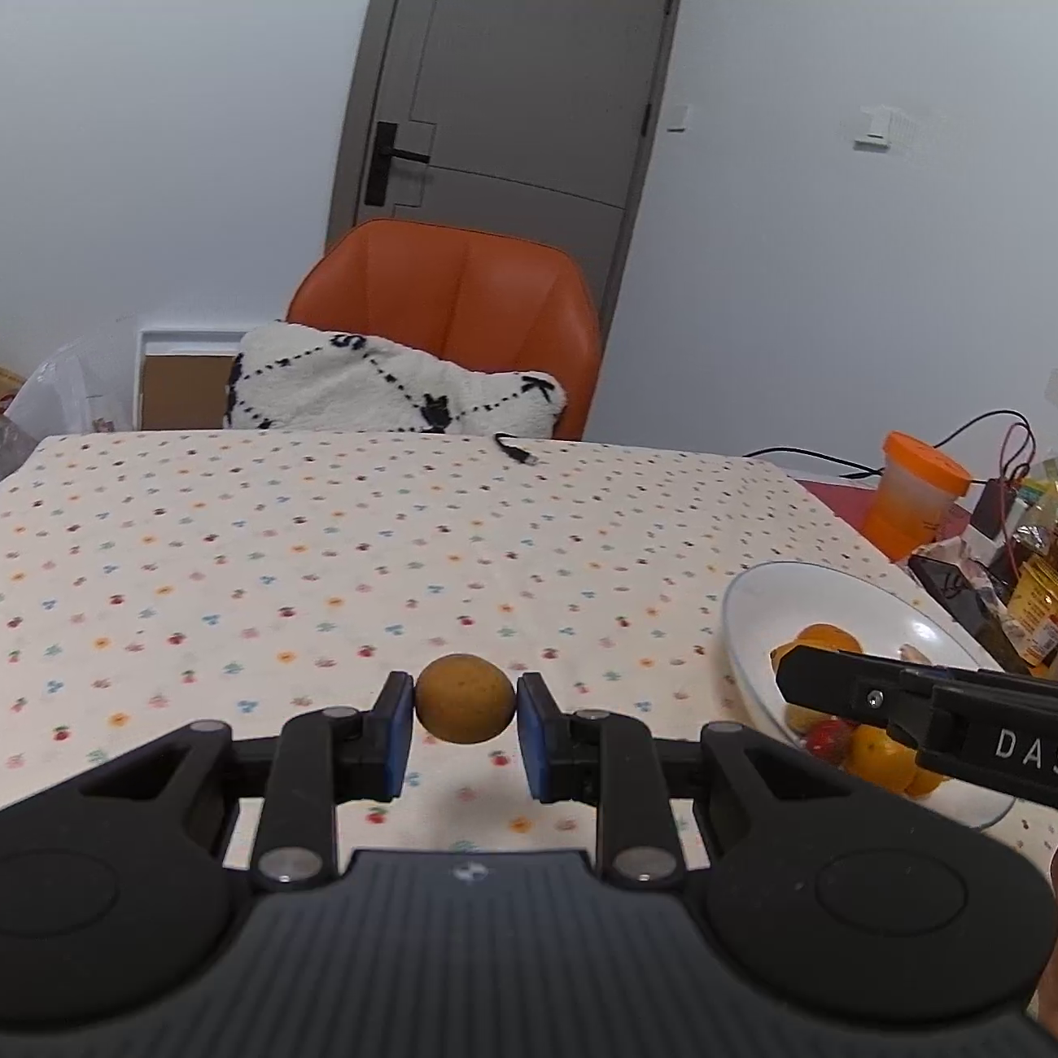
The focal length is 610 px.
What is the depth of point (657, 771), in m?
0.084
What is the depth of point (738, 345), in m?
1.277
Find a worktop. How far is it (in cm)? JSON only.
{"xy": [312, 570], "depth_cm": 31.9}
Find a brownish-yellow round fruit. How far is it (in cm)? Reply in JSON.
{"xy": [465, 698], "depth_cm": 15.0}
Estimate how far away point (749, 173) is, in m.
1.152
